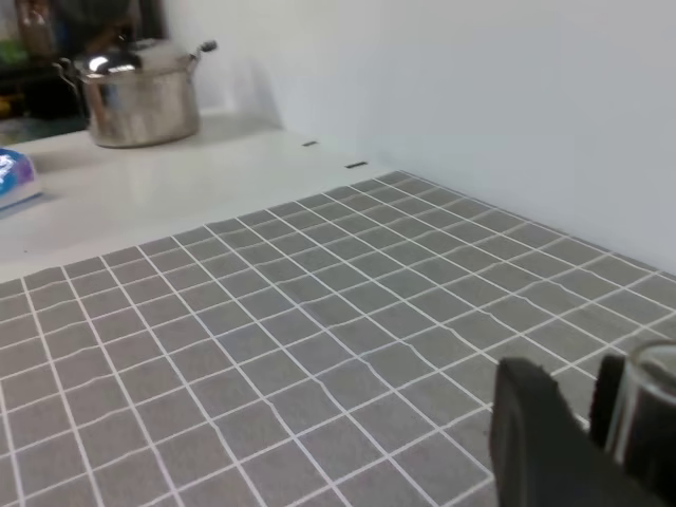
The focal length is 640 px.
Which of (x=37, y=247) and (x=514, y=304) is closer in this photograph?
(x=514, y=304)

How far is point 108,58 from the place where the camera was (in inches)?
42.29

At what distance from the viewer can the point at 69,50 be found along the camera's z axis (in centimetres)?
158.6

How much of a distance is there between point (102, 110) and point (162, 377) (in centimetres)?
75.6

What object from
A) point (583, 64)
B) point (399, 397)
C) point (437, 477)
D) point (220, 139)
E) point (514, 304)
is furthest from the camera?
point (220, 139)

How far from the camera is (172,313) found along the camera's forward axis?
561mm

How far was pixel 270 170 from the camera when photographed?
927 mm

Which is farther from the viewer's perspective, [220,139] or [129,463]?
[220,139]

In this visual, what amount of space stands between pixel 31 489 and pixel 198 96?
47.77 inches

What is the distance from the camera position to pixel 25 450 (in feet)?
1.361

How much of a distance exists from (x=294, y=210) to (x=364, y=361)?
33.2cm

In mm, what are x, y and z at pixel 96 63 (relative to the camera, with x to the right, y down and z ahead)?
(-382, -344, 1074)

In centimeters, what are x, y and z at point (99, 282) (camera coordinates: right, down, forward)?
(-22.0, 1.1, 62.6)

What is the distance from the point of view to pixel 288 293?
578 millimetres

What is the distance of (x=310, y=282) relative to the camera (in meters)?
0.592

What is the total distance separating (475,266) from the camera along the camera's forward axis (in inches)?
23.50

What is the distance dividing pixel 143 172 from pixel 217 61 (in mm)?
471

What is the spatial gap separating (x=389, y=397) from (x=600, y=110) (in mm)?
333

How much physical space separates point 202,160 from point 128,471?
68.2cm

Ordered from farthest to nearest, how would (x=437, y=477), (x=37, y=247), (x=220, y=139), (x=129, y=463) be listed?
(x=220, y=139) > (x=37, y=247) > (x=129, y=463) > (x=437, y=477)

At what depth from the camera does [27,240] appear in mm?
748

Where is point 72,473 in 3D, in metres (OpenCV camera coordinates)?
(-0.154, 0.123, 0.392)

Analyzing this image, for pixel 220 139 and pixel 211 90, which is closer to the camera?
pixel 220 139
